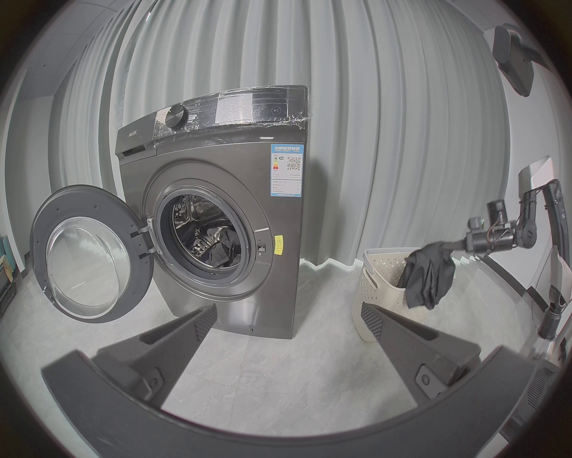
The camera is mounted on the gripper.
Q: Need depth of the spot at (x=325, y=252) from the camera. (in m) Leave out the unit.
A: 1.031
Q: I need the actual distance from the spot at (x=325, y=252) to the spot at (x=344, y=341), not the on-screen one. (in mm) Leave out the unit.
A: 579
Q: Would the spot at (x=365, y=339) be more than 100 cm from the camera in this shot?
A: No
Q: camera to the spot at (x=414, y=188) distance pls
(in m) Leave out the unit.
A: 0.810
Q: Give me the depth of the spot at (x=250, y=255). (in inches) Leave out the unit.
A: 16.2
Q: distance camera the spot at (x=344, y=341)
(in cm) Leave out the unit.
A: 55.9
